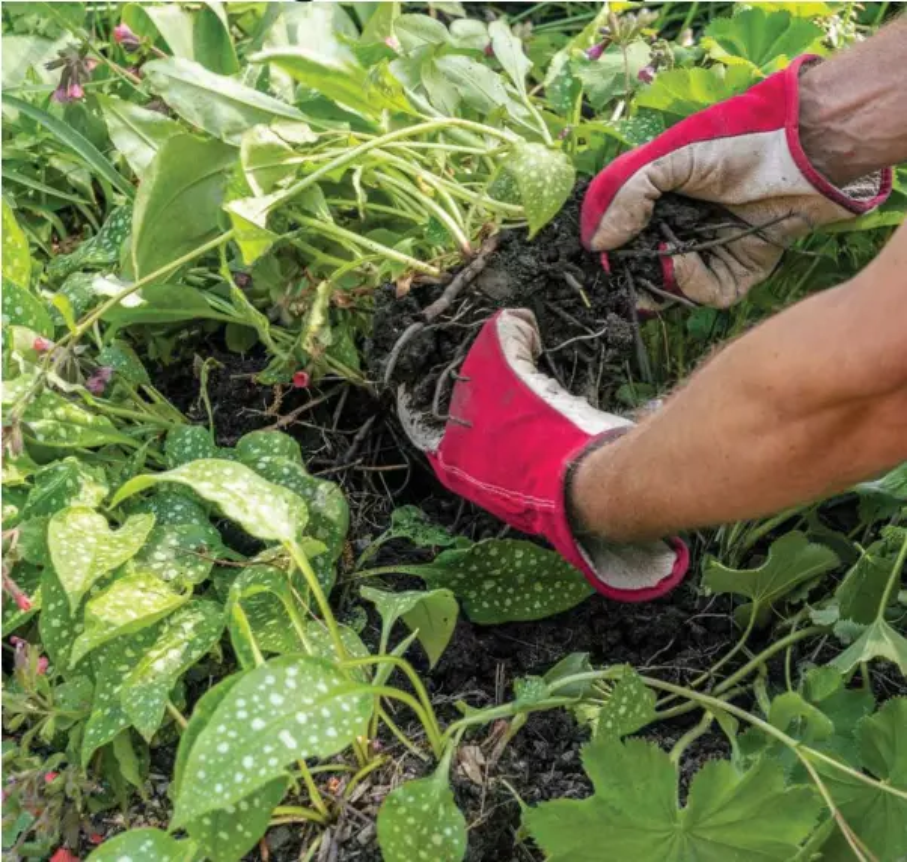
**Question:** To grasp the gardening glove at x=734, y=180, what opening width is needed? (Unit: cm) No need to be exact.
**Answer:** I'd put it at 11 cm.

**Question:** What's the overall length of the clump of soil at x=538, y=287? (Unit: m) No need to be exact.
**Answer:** Around 0.23 m, longest side.

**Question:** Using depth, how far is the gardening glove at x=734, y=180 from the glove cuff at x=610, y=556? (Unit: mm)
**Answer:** About 241 mm.

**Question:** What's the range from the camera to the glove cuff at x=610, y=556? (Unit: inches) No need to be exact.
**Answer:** The depth is 37 in.

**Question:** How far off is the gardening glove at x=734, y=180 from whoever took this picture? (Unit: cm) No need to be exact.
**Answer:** Approximately 100 cm.

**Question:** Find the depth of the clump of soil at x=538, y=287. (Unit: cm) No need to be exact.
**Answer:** Roughly 101 cm from the viewpoint.

